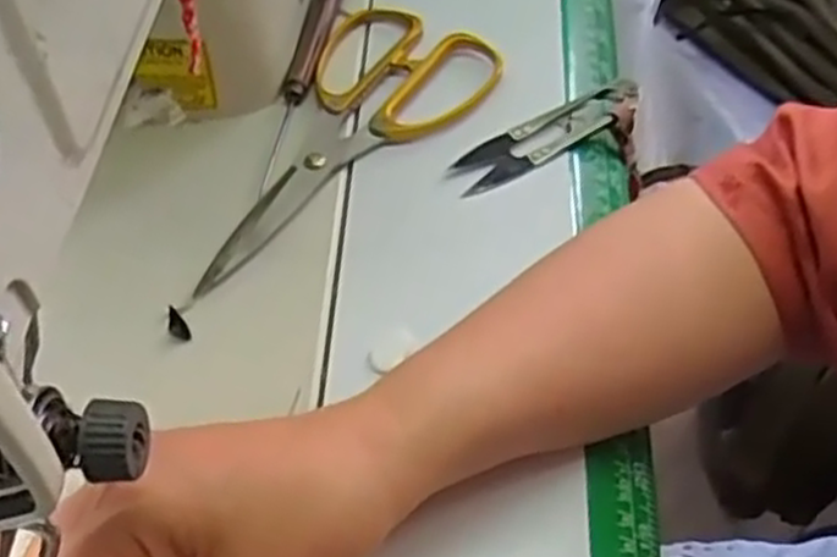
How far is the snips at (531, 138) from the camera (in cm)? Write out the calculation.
Endpoints: (447, 174), (637, 92)
Real span ≈ 9.4 cm
Apparent span = √((637 − 447)² + (174 − 92)²) = 207 px
Focal length ≈ 960 px
Depth = focal length × real span / apparent span = 960 × 9.4 / 207 = 43.6 cm
